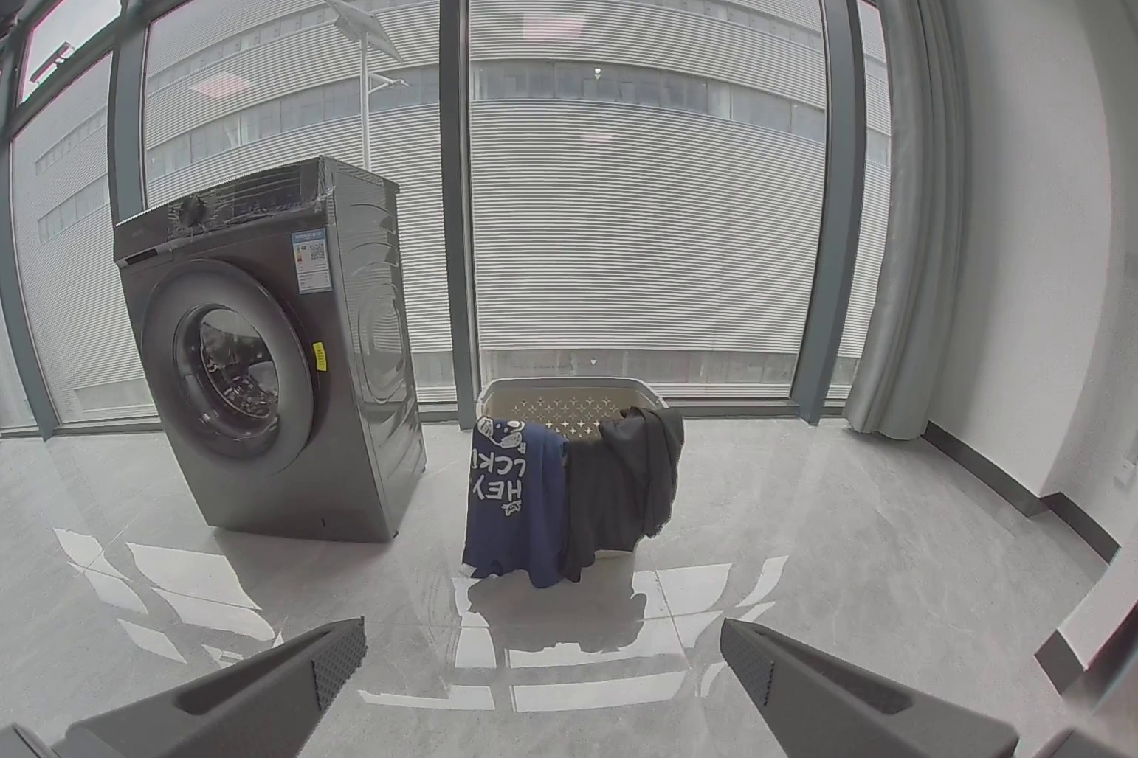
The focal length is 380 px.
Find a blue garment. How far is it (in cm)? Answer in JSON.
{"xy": [514, 480], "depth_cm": 69.4}
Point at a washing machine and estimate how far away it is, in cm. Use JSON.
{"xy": [263, 287], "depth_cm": 57.0}
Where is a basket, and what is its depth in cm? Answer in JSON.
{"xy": [573, 405], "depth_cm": 93.4}
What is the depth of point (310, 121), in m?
1.02
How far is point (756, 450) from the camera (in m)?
1.29
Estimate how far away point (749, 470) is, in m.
1.17
